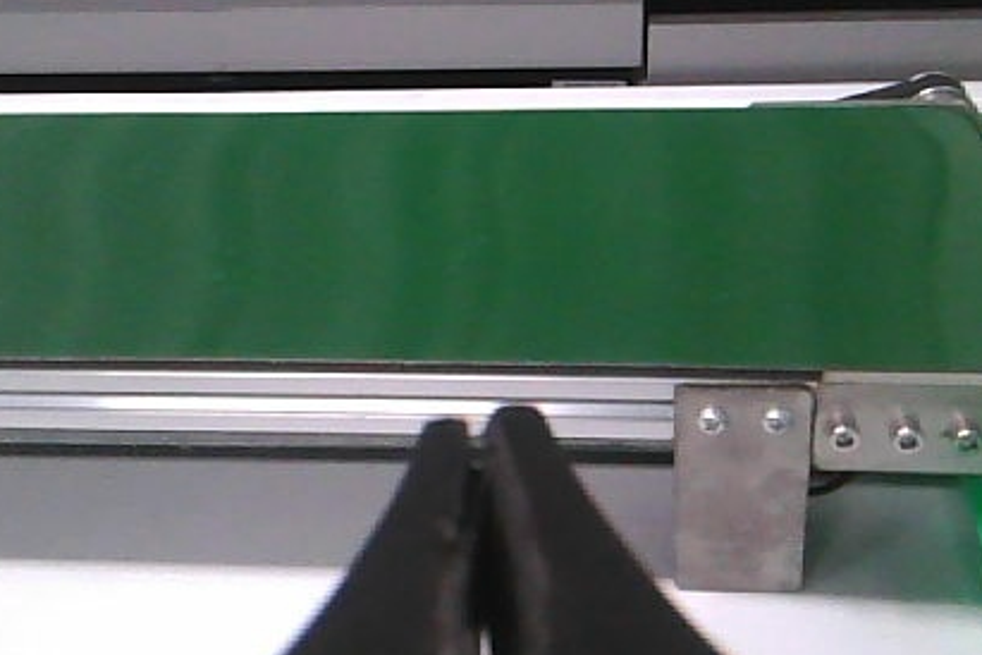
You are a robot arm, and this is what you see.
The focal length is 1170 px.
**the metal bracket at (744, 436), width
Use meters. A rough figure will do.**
0.03 m

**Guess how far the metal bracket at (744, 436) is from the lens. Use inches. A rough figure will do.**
12 in

